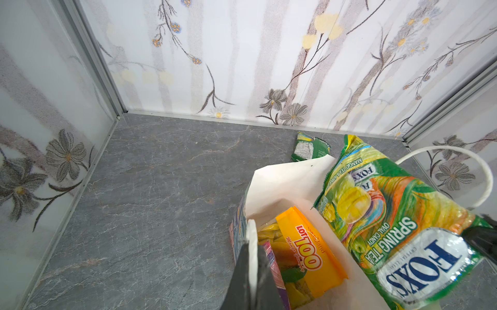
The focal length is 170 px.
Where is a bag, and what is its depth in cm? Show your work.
Location: (396, 223)
Edges: (364, 272), (423, 182)
Span in the image = sqrt((423 - 364)^2 + (272 - 182)^2) = 108 px
Real span: about 10.5 cm
Distance from the camera = focal length * real span / span in the image = 170 * 10.5 / 108 = 16.5 cm
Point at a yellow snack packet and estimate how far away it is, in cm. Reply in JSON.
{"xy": [311, 269], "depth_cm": 25.6}
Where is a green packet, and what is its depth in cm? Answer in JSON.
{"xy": [311, 147], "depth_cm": 57.3}
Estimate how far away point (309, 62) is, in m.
0.529
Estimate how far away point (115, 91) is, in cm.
51.1
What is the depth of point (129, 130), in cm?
50.5
